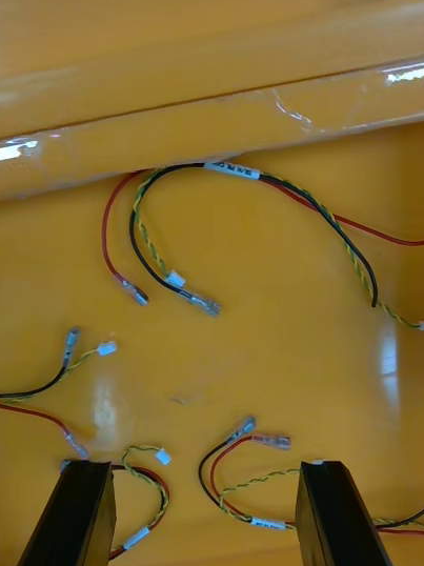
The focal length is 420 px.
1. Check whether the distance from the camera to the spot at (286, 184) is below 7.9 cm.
nope
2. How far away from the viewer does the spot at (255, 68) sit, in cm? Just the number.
11
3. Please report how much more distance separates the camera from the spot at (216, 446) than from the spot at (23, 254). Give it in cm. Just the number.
5
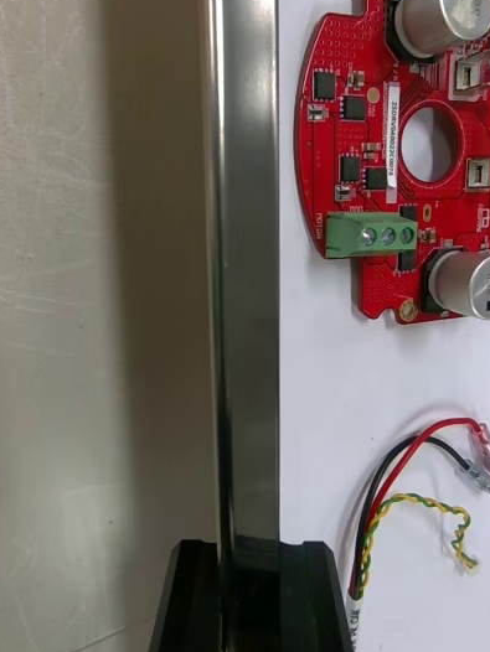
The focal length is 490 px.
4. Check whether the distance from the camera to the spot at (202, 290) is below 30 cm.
yep
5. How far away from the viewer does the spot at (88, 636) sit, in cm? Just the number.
12
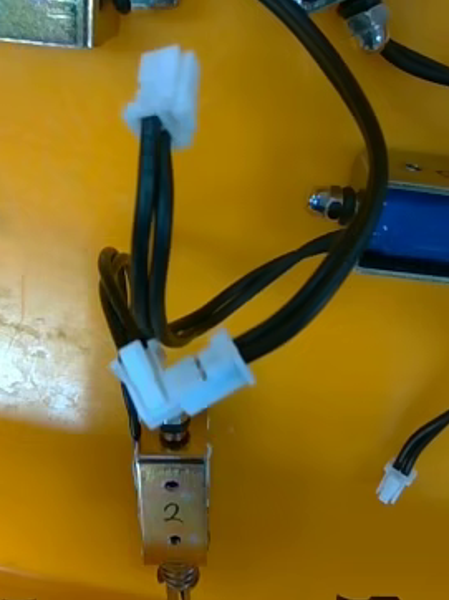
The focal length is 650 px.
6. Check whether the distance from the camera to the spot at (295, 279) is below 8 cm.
nope
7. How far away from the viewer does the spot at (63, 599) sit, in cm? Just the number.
16
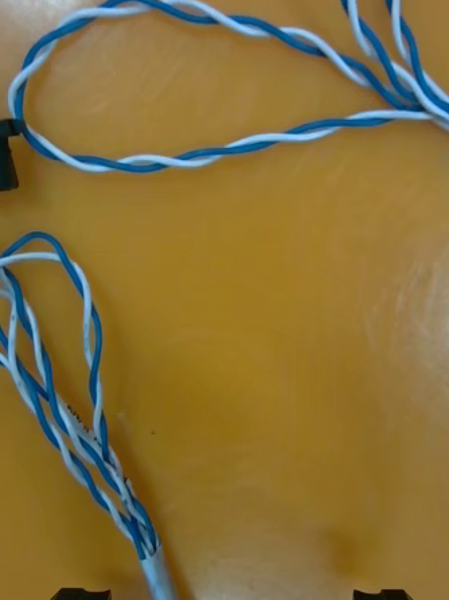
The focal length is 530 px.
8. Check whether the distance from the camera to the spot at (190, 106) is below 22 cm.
yep
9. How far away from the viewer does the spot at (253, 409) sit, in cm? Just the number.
10
